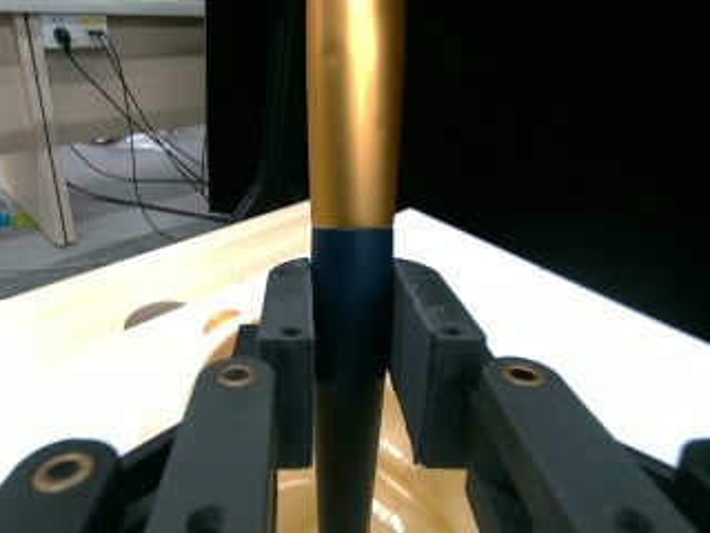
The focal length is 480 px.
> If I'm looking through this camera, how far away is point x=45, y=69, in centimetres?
It's 126.0 centimetres away.
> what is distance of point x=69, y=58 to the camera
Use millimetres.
Its depth is about 1299 millimetres.
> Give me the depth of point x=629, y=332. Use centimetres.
34.5 centimetres or so.
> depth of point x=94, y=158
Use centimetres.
Estimated at 219.5 centimetres.
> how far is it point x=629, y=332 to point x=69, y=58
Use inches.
About 60.0 inches.
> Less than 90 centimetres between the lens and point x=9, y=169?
nope
